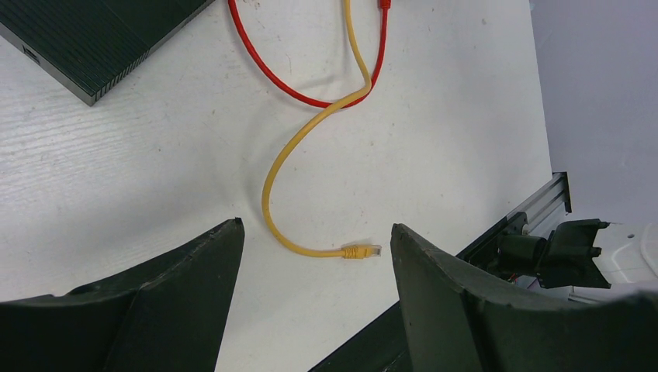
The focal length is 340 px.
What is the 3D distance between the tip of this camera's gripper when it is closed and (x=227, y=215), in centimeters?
15.4

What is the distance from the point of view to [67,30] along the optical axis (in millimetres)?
196

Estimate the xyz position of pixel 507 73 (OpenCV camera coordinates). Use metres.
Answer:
(0.306, -0.199, 0.566)

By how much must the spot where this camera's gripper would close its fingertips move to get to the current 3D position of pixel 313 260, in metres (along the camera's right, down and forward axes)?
(-0.009, 0.052, 0.184)

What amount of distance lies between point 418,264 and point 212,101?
0.756 feet

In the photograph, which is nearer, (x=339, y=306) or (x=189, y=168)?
(x=189, y=168)

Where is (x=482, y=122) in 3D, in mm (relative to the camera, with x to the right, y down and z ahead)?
(241, -105, 520)

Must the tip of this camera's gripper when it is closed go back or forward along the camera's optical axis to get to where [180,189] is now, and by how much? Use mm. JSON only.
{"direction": "forward", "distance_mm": 110}

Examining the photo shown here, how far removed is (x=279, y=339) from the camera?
0.312 meters

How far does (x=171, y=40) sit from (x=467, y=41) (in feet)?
1.378

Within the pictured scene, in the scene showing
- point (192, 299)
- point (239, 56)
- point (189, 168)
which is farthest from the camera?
point (239, 56)

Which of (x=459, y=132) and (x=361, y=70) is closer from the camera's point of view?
(x=361, y=70)

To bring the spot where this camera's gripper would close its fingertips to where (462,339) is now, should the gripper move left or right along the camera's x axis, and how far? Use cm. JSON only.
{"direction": "right", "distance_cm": 3.3}

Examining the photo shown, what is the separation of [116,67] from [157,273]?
18.3 cm

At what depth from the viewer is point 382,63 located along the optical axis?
0.389 metres

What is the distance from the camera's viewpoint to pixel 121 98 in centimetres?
23.5

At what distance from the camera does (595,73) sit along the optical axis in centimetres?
61.1

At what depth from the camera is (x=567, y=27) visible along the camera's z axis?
2.025 feet

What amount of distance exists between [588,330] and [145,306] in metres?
0.078

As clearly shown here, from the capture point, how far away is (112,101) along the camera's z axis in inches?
9.14

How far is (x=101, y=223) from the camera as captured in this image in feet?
0.750

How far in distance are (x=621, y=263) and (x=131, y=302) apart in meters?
0.510

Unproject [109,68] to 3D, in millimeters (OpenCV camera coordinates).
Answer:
(-137, -77, 209)

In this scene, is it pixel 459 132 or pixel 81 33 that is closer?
pixel 81 33

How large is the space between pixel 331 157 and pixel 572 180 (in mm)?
632

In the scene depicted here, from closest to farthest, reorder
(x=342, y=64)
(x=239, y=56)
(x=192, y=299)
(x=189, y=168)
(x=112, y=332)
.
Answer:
1. (x=112, y=332)
2. (x=192, y=299)
3. (x=189, y=168)
4. (x=239, y=56)
5. (x=342, y=64)

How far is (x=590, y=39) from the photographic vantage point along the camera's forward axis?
0.600 m
